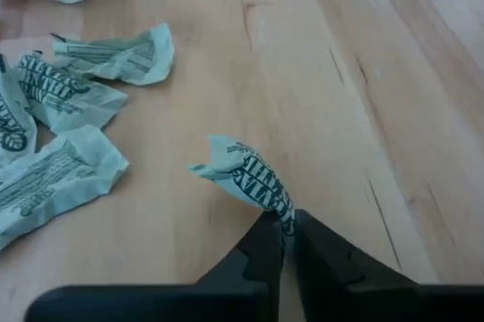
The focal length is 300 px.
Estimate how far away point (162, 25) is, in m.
0.147
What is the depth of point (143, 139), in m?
0.127
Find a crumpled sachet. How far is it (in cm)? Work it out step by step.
Location: (248, 176)
Endpoints: (210, 152), (293, 208)
Size in pixels = √((293 − 210)² + (208 − 152)²) = 100 px
True size ≈ 3.5 cm
Depth = focal length × true size / size in pixels = 300 × 3.5 / 100 = 10.5 cm
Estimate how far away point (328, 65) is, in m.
0.152
